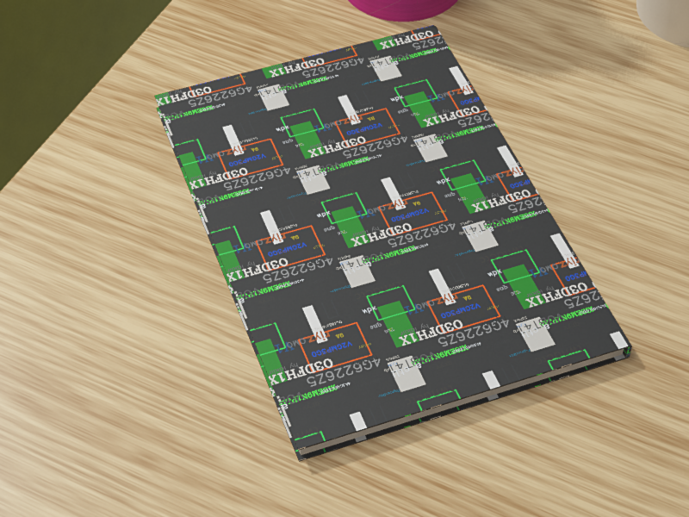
What is the depth value of the point at 545,1 in centimetres? Digits only.
76.4
Quick one: the point at 297,108 or the point at 554,418, which is farther out from the camera?
point at 297,108
Which is the more faraway one, the point at 489,61 or the point at 319,503?
point at 489,61
Straight-line distance, the point at 319,503 to the book @ 381,240 in centimetres? Digits only.
13.0
